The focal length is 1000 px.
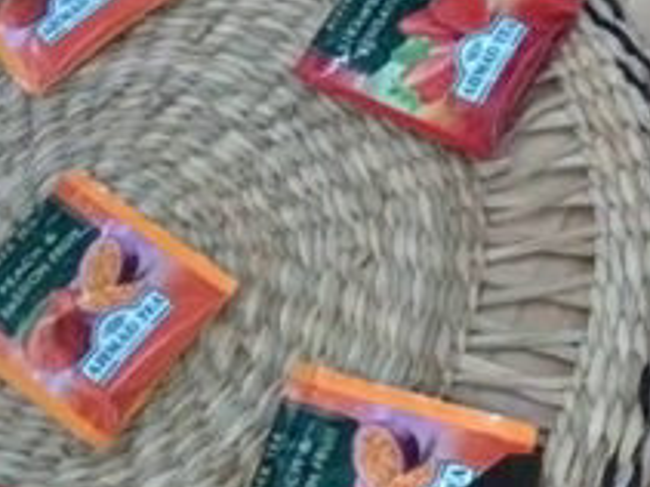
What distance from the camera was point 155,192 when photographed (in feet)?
1.15

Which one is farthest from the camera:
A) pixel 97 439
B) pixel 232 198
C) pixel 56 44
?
pixel 56 44

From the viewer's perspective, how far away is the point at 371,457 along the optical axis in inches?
11.11

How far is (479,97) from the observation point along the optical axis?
0.32 m

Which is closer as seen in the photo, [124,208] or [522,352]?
[522,352]

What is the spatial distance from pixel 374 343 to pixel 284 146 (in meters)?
0.08

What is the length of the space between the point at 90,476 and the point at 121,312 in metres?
0.05

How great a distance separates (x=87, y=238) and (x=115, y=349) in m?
0.04

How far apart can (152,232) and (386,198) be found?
0.07 metres

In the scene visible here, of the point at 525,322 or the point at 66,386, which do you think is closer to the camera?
the point at 525,322

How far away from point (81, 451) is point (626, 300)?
0.17 m

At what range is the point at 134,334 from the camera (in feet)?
1.06

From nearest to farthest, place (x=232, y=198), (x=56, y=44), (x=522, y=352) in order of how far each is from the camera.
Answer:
(x=522, y=352), (x=232, y=198), (x=56, y=44)

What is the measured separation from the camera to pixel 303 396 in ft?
0.98

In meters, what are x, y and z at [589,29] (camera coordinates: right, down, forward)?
(0.086, -0.070, 0.322)

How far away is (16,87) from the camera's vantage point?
1.285ft

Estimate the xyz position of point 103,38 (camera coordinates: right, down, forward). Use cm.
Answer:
(-7.2, -6.9, 38.2)

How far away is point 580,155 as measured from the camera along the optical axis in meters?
0.30

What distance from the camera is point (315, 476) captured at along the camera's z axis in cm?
28.6

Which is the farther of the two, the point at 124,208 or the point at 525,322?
the point at 124,208

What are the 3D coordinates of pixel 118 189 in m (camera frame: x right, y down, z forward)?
(-0.064, -0.017, 0.357)

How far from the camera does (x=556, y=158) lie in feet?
1.01

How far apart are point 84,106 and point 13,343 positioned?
88mm
